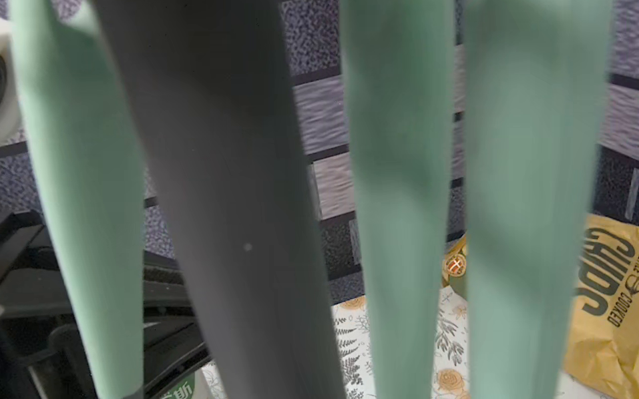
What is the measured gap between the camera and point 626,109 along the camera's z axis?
1.884 ft

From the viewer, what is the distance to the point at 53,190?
79 millimetres

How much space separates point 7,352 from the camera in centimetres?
13.0

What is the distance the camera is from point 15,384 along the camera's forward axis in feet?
0.44

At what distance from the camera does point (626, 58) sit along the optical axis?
55.8 centimetres

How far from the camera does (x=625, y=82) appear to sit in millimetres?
568

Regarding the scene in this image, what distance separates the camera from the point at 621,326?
16.62 inches

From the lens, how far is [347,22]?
0.07m

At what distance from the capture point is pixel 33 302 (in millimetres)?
131
